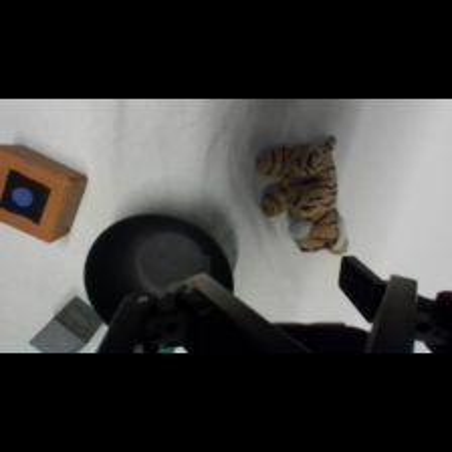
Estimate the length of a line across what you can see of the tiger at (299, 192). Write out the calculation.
True size: about 12.4 cm
Edge pixels: (294, 146), (307, 250)
Size in the image = sqrt((307 - 294)^2 + (250 - 146)^2) = 105 px
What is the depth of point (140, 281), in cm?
34.6
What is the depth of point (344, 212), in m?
0.321
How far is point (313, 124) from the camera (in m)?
0.291
